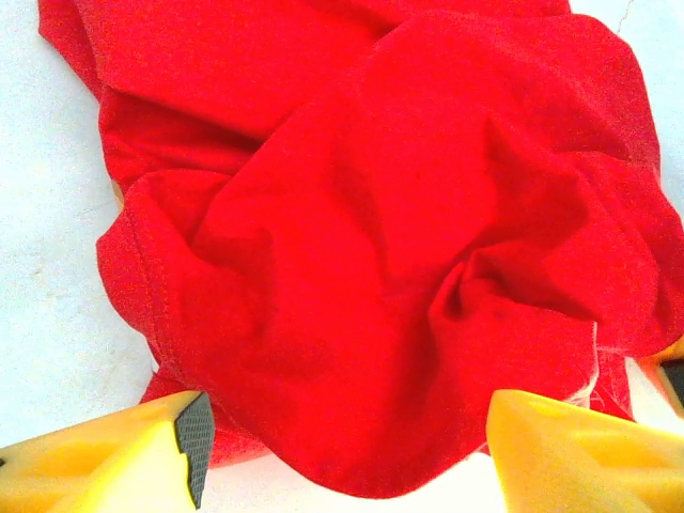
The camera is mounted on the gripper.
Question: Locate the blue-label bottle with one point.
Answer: No blue-label bottle in this image

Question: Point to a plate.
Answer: No plate in view

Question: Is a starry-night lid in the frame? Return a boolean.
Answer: False

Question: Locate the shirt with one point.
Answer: (363, 268)

